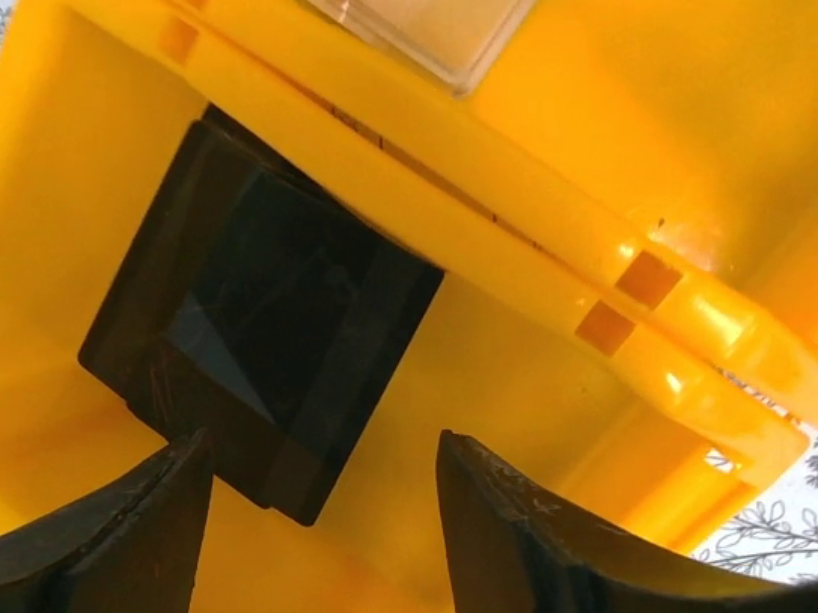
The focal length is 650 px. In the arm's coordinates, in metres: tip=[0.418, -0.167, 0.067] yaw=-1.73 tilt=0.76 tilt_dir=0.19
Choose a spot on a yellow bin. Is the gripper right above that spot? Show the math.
Yellow bin: pixel (687, 189)
Spot straight below the gripper: (369, 413)
Error right in the picture: about 0.077 m
Error up in the picture: about 0.061 m
Picture right, in the arm's axes = (cos(yaw), sin(yaw)) = (cos(-1.73), sin(-1.73)) = (-0.159, -0.987)
Picture up, in the arm's axes = (-sin(yaw), cos(yaw)) = (0.987, -0.159)
Move = error right * picture right + error up * picture up = 0.077 * (-0.159, -0.987) + 0.061 * (0.987, -0.159) = (0.048, -0.086) m
Goal = tip + move = (0.418, -0.167) + (0.048, -0.086) = (0.466, -0.253) m
Distance to move = sqrt(0.048^2 + (-0.086)^2) = 0.098 m
Lined up (within 0.02 m)? 0.098 >= 0.02, so no
